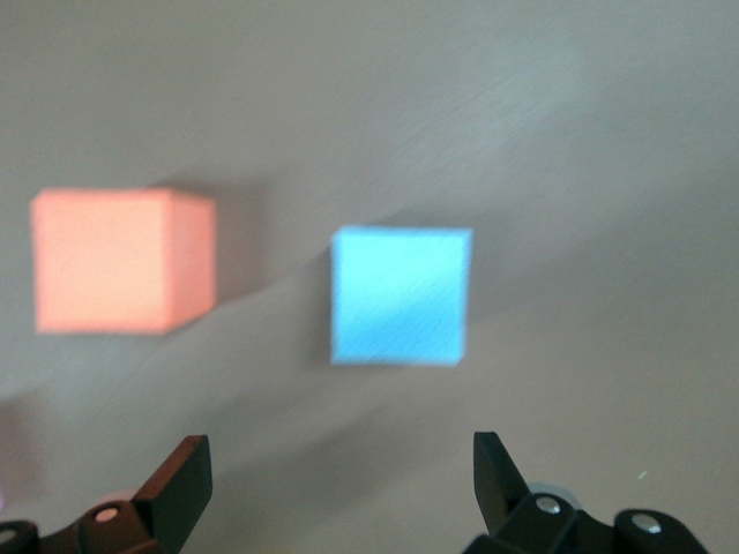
If the robot visits the light blue block located at (401, 279) first and then the orange block located at (124, 260), which way does it travel between them, right or left?
Answer:
Left
If you reflected this image in a mirror held along its side edge, would the reflection show the orange block located at (124, 260) to the left or right of the light blue block located at (401, 279)?
Answer:
Right
